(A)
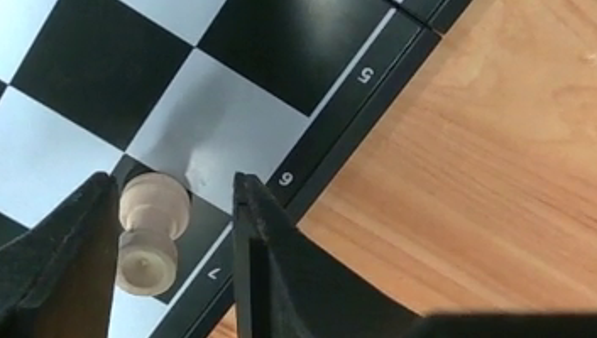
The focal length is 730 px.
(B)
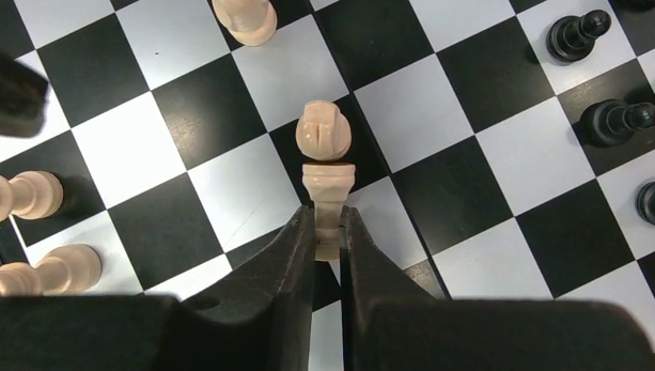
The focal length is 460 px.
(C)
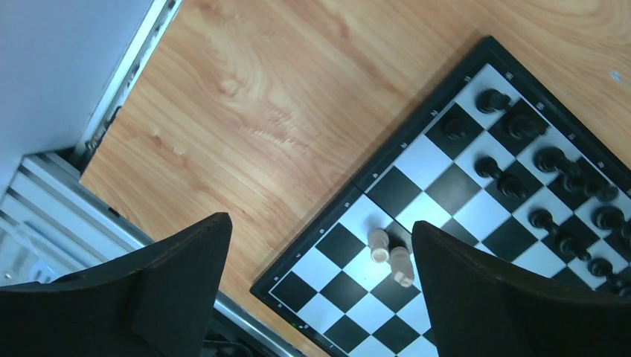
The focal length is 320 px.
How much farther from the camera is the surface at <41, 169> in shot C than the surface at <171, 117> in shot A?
129 millimeters.

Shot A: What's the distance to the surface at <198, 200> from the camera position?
Around 178 millimeters.

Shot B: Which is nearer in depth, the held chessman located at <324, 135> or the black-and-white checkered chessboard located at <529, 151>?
The held chessman.

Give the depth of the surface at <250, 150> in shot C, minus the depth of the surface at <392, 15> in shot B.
118 millimeters.

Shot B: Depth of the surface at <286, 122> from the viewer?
Around 160 millimeters.

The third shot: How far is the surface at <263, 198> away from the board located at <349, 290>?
Around 110 millimeters.

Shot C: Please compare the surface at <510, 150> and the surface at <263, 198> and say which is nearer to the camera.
The surface at <510, 150>.

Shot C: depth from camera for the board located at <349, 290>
Around 281 millimeters.

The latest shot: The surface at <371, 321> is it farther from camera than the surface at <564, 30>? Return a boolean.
True

